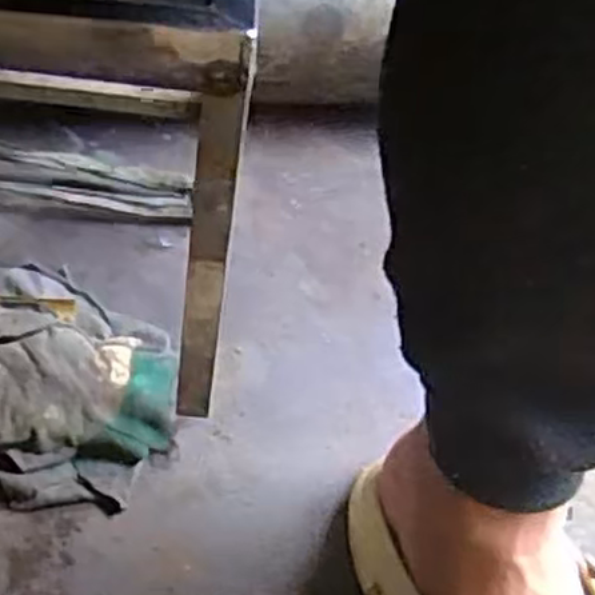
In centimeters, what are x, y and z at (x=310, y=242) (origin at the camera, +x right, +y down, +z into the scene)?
(0.8, -3.8, 66.2)

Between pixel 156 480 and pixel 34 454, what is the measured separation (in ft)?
0.226

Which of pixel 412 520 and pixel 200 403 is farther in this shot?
pixel 200 403

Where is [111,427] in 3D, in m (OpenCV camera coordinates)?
(-0.102, 0.071, 0.497)

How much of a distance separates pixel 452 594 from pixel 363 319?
9.26 inches

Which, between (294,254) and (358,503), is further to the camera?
(294,254)

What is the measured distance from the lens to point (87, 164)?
651 millimetres

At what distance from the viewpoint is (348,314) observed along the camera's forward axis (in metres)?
0.609

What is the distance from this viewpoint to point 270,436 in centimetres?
54.1

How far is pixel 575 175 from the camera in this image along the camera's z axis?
0.889 feet

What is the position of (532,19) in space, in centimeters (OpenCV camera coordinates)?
(6.1, -7.2, 26.0)

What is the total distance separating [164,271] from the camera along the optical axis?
0.607 meters

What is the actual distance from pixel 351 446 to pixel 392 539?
93 mm

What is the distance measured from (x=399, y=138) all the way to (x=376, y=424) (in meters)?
0.282

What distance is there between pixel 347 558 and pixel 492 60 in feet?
1.001

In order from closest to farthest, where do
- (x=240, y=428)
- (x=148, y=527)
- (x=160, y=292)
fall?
(x=148, y=527)
(x=240, y=428)
(x=160, y=292)

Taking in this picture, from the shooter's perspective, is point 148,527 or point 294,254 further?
point 294,254

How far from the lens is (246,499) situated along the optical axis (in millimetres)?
512

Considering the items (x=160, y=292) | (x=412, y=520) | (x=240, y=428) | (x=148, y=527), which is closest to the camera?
(x=412, y=520)

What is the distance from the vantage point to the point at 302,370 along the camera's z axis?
0.577 metres

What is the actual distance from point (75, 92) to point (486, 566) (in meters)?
0.394

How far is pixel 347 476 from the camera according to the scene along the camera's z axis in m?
0.525

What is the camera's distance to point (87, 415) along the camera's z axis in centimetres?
49.3
